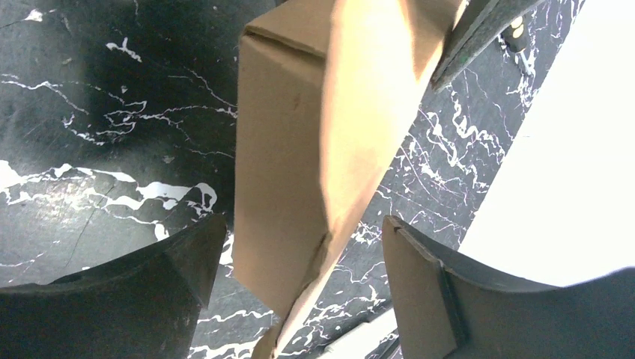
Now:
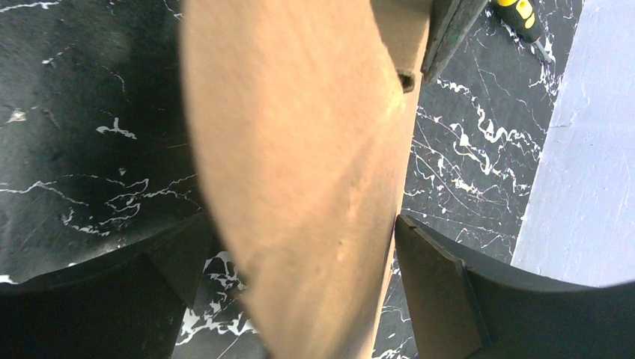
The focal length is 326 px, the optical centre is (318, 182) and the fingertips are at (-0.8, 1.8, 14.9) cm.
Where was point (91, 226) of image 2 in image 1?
[88, 133]
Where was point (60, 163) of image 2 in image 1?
[68, 69]
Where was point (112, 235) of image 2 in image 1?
[106, 146]
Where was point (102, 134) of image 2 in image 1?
[110, 51]
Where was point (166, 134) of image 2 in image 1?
[169, 64]
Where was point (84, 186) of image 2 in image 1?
[87, 95]
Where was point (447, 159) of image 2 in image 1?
[419, 144]
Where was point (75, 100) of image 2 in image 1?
[90, 13]
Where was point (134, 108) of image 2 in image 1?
[143, 32]
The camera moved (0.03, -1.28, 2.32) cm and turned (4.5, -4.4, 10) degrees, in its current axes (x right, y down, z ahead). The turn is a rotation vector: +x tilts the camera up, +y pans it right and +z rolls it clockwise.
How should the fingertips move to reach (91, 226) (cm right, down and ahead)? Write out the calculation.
Same point in image 1: (88, 133)
Lens distortion: small
Without the rotation = (88, 133) rotated by (-4.5, 4.4, -10) degrees = (122, 197)
Parallax in x = 122 - 91 = 31 px
Pixels from centre = 122 - 318 = -196 px
Depth = (focal length * move right - pixels from centre * move ahead) / parallax = (326 * 0.03 - (-196) * 2.32) / 31 = (9.78 - (-454.72)) / 31 = 464.5 / 31 = 15.0 cm
Right of the camera ~ -10.6 cm
Down from the camera ~ 2.0 cm
Offset = (right, down, depth) - fingertips = (-10.6, 2.0, 15.0) - (-0.8, 1.8, 14.9) = (-9.8, 0.2, 0.1) cm
Between the fingers? no
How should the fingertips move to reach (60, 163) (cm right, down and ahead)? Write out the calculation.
Same point in image 1: (68, 69)
Lens distortion: small
Without the rotation = (68, 69) rotated by (-4.5, 4.4, -10) degrees = (97, 141)
Parallax in x = 97 - 60 = 37 px
Pixels from centre = 97 - 318 = -221 px
Depth = (focal length * move right - pixels from centre * move ahead) / parallax = (326 * 0.03 - (-221) * 2.32) / 37 = (9.78 - (-512.72)) / 37 = 522.5 / 37 = 14.1 cm
Right of the camera ~ -11.3 cm
Down from the camera ~ -0.9 cm
Offset = (right, down, depth) - fingertips = (-11.3, -0.9, 14.1) - (-0.8, 1.8, 14.9) = (-10.5, -2.7, -0.8) cm
Between the fingers? no
